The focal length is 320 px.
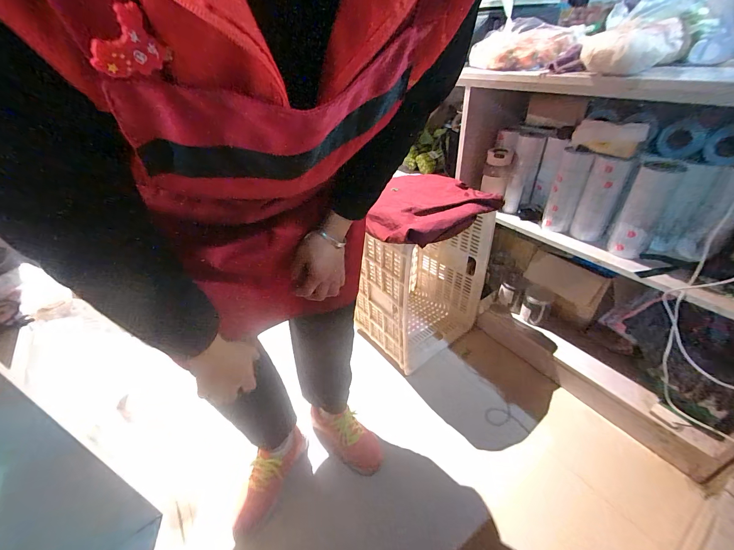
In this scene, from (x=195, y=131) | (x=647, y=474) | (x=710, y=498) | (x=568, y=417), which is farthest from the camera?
(x=568, y=417)

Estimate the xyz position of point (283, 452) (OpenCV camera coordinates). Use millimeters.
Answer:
(-200, 424, 762)

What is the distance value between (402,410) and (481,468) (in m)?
0.33

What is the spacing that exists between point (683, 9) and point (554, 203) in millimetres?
471

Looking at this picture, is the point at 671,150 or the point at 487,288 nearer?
the point at 671,150

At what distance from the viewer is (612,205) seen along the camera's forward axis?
787mm

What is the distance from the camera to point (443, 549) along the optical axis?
655 millimetres

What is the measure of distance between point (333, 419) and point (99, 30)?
0.83m

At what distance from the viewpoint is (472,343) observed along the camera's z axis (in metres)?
1.12

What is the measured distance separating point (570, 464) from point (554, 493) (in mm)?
83

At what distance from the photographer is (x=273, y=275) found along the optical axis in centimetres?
53.2

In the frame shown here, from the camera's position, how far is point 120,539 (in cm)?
59.9

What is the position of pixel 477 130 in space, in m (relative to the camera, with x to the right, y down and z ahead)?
(0.334, -0.437, 0.966)

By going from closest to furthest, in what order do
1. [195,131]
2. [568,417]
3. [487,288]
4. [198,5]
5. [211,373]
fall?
[198,5], [195,131], [211,373], [568,417], [487,288]

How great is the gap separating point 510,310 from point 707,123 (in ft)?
2.10

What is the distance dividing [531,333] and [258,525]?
90.7 centimetres

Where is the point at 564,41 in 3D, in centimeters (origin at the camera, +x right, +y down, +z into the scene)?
(45.3, -53.6, 73.1)

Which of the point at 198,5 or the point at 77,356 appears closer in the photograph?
the point at 198,5

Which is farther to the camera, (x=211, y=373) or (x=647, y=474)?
(x=647, y=474)

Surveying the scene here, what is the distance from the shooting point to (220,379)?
52.1 centimetres

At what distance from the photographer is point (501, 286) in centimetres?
110.4

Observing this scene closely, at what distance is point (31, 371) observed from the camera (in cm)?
63.1

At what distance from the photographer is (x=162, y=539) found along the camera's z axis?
26.83 inches
